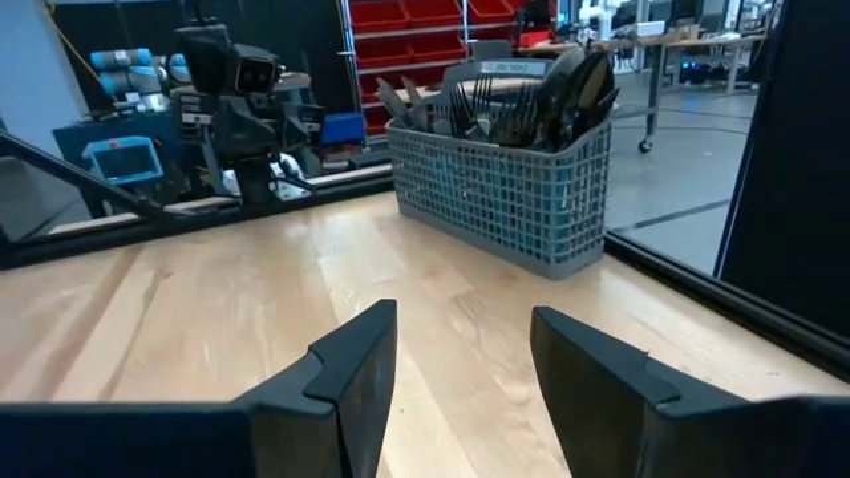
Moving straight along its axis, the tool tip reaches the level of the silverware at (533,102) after 32.6cm.
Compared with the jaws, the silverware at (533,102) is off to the right.
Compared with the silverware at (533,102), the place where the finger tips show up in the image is lower.
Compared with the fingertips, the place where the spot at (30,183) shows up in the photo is higher.
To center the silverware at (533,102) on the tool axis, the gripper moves 8.7cm to the right and 3.5cm up.
